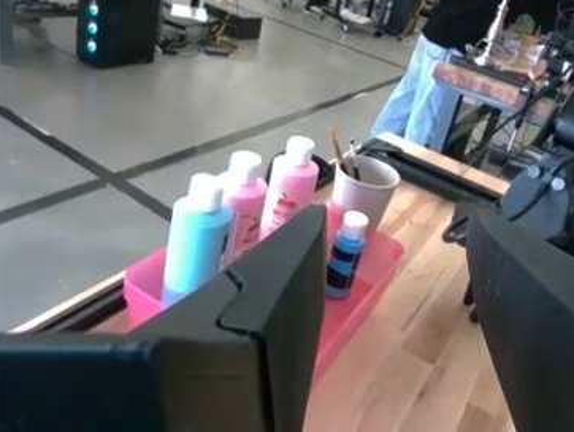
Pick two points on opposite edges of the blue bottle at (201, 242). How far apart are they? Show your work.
True size ~ 4.9 cm
Endpoints: (168, 237), (226, 247)
Apparent size = sqrt((226 - 168)**2 + (247 - 237)**2) = 59 px
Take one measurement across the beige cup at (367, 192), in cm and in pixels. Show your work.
True size ~ 7.3 cm
Endpoints: (335, 178), (388, 202)
Apparent size = sqrt((388 - 335)**2 + (202 - 178)**2) = 58 px
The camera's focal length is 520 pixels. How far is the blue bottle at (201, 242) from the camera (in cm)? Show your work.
Depth = focal length * true size / apparent size = 520 * 4.9 / 59 = 43.2 cm
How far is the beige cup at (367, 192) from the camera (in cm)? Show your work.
Depth = focal length * true size / apparent size = 520 * 7.3 / 58 = 65.4 cm
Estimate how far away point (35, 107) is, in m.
2.703
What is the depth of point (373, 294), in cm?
52.7
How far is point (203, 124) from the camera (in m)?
3.000
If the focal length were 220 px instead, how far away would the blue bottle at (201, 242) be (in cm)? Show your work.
Depth = focal length * true size / apparent size = 220 * 4.9 / 59 = 18.3 cm
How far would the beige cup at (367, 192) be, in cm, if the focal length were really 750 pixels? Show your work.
Depth = focal length * true size / apparent size = 750 * 7.3 / 58 = 94.4 cm
